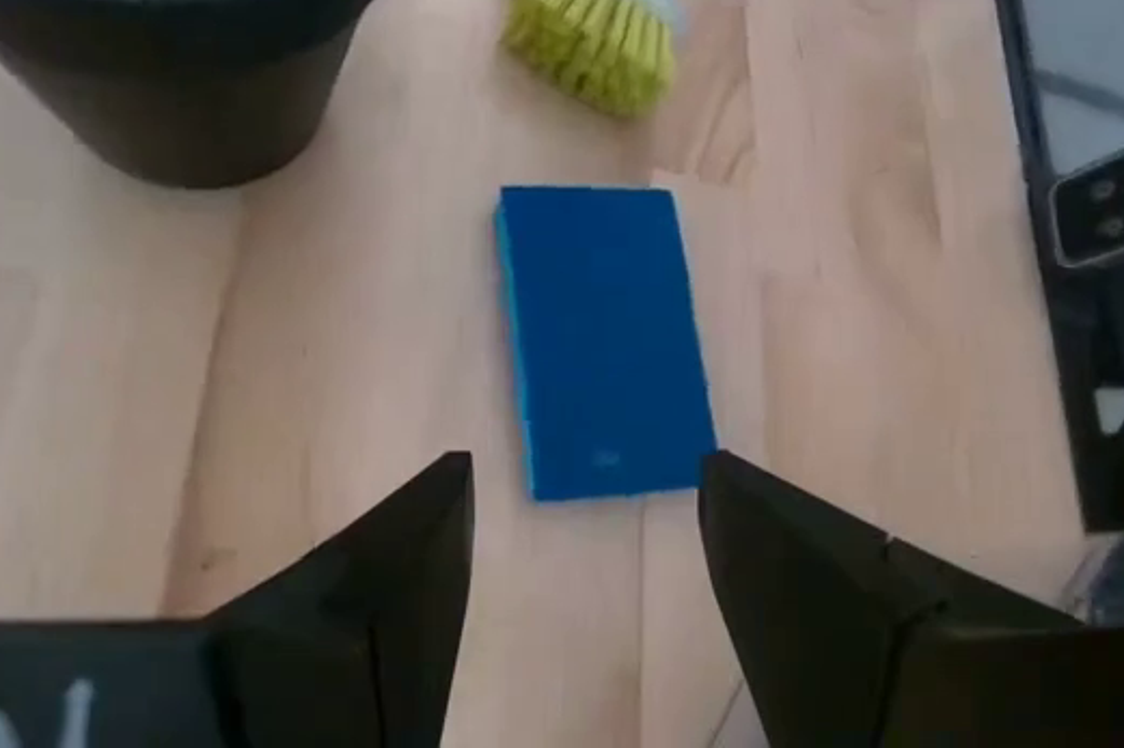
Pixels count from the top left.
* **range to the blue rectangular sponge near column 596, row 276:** 0.233 m
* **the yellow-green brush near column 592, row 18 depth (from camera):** 0.239 m
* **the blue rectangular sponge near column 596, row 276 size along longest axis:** 0.104 m
